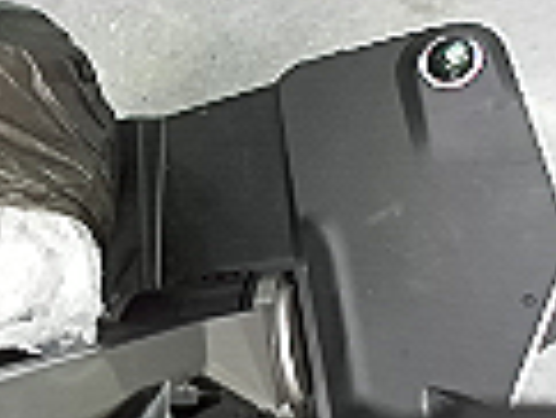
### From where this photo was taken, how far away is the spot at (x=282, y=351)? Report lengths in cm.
The camera is 37.8 centimetres from the spot at (x=282, y=351).

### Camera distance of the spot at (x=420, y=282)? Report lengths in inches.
Depth: 17.1 inches.

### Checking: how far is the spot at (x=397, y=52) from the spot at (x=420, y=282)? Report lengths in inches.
About 9.7 inches.

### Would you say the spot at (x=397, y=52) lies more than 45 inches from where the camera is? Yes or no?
No

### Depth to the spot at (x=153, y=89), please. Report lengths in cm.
Maybe 82.3 centimetres.

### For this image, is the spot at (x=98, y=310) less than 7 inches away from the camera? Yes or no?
No

